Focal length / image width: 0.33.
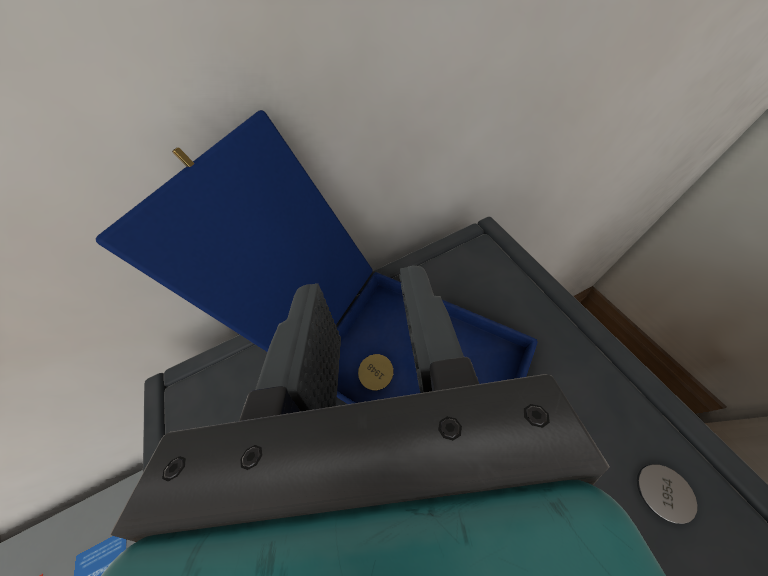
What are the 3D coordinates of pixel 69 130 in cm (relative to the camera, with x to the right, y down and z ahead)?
(-18.5, -9.3, 16.2)

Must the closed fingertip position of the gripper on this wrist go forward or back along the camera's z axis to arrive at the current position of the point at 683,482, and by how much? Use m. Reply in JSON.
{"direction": "forward", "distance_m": 0.054}

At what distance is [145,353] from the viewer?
0.326m

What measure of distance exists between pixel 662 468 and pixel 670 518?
0.092 ft

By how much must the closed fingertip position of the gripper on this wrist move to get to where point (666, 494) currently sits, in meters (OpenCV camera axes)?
(0.195, 0.128, 0.052)

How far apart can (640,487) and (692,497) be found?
2.9 centimetres

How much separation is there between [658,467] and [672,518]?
0.091ft

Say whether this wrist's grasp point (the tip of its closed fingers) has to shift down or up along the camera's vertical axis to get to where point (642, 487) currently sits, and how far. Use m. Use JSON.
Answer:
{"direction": "down", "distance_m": 0.126}

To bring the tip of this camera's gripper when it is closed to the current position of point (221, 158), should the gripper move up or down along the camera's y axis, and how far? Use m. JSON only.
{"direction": "up", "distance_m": 0.085}

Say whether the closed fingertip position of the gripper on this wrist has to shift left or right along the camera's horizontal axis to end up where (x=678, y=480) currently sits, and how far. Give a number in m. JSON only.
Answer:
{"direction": "right", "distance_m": 0.206}

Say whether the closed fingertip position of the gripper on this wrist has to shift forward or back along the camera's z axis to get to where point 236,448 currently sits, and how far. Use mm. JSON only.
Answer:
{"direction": "back", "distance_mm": 69}

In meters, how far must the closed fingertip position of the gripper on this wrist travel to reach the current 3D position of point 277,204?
0.113

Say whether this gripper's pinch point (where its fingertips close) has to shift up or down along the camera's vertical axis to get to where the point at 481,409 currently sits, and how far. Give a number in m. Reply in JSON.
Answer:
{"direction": "down", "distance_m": 0.017}

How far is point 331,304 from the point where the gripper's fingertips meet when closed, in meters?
0.123

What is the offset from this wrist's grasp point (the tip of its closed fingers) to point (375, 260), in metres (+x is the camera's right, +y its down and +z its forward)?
(-0.004, -0.047, 0.255)

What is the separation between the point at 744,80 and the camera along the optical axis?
45.6cm

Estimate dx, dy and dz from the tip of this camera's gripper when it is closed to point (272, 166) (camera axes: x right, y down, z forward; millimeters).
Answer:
(-67, -91, 55)

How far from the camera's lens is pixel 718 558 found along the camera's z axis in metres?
0.167

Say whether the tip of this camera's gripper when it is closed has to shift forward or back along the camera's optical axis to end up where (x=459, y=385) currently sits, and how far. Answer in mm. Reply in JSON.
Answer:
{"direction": "back", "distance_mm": 61}

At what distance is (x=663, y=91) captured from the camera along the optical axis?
0.383m
